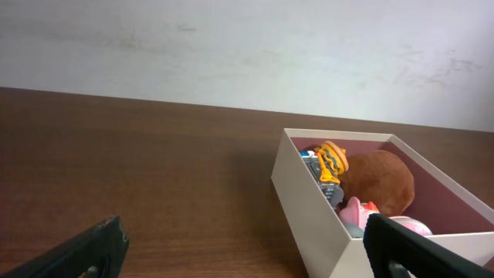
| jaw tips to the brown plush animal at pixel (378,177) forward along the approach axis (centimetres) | 20.6 |
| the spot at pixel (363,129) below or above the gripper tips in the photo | above |
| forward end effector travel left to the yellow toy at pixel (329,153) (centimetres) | 23.1 |
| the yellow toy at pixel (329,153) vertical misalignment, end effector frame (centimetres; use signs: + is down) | 9.6 |
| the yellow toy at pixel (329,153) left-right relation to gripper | right |
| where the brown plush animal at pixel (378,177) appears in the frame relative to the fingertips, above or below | above |
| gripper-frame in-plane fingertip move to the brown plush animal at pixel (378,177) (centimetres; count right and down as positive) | [17.5, 12.0] |
